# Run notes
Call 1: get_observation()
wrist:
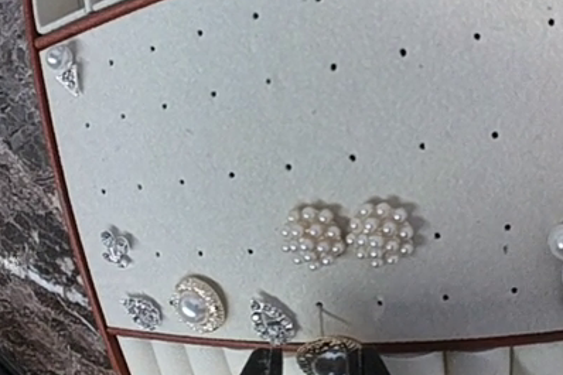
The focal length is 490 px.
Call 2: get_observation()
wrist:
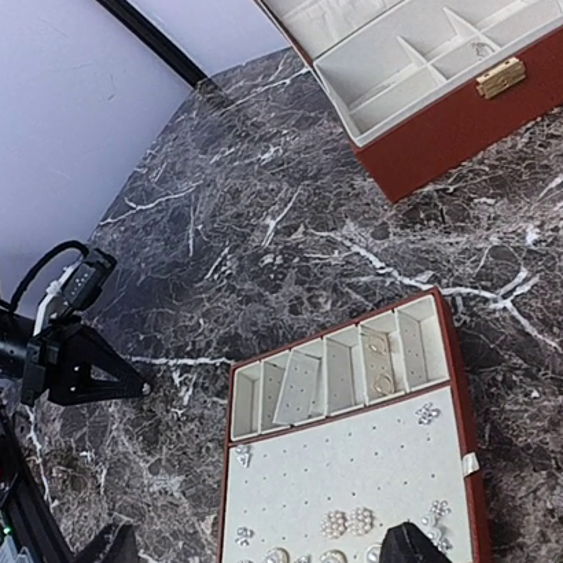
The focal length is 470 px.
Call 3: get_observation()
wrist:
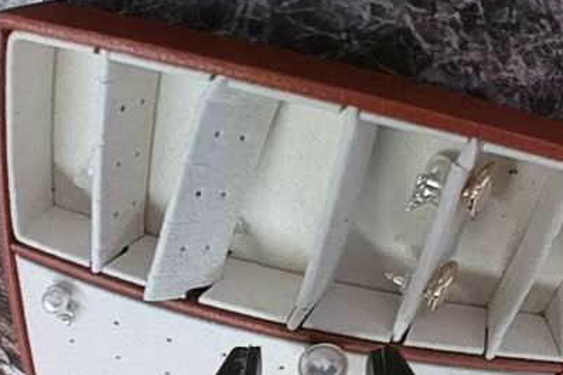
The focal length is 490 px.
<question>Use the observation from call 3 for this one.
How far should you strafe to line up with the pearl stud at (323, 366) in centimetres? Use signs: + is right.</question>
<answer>+0.2</answer>
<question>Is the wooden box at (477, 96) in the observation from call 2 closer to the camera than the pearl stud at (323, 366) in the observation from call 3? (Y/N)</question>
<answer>N</answer>
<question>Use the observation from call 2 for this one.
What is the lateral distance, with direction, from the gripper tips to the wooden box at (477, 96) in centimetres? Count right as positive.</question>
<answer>+14.6</answer>
